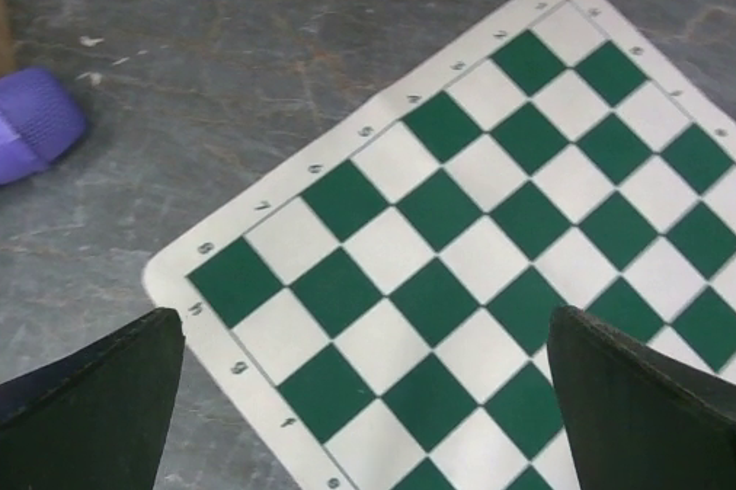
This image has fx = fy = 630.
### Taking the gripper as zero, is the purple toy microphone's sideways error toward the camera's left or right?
Left

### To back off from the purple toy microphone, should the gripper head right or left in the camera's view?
Right

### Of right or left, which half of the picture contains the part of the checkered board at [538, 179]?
Right

